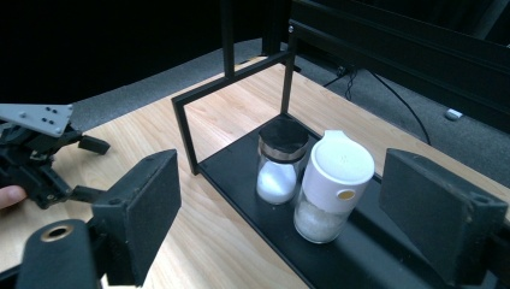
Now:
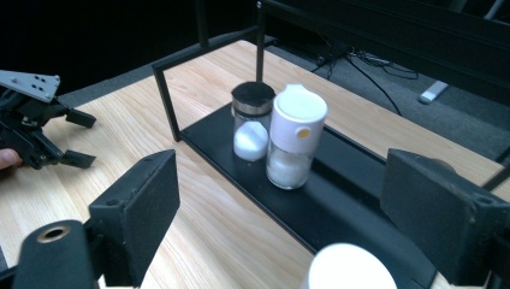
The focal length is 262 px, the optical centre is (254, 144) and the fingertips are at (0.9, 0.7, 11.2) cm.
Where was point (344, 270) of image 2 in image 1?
out of view
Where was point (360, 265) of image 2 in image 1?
out of view
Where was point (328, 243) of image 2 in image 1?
out of view
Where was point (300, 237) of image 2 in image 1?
out of view
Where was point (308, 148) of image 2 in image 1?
[348, 208]
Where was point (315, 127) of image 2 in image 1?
[360, 187]
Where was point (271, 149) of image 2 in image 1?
[301, 198]
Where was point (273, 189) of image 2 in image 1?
[300, 241]
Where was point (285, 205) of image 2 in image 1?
[314, 261]
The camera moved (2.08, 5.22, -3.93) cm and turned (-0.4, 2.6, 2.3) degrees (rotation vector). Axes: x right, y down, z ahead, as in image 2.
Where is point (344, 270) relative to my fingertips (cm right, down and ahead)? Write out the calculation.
Same point in image 1: out of view, so can't triangulate
Estimated depth ≈ 18.2 cm
Right of the camera = (x - centre x) * depth / focal length = (344 - 254) * 18.2 / 262 = 6.3 cm
Down from the camera = (y - centre y) * depth / focal length = (270 - 144) * 18.2 / 262 = 8.8 cm
Offset = (right, down, depth) - fingertips = (6.3, 8.8, 18.2) - (0.9, 0.7, 11.2) = (5.4, 8.1, 7.0) cm
Between the fingers? no
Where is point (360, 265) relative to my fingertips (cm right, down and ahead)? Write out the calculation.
Same point in image 1: out of view, so can't triangulate
Estimated depth ≈ 18.5 cm
Right of the camera = (x - centre x) * depth / focal length = (360 - 254) * 18.5 / 262 = 7.5 cm
Down from the camera = (y - centre y) * depth / focal length = (265 - 144) * 18.5 / 262 = 8.5 cm
Offset = (right, down, depth) - fingertips = (7.5, 8.5, 18.5) - (0.9, 0.7, 11.2) = (6.6, 7.8, 7.3) cm
Between the fingers? no
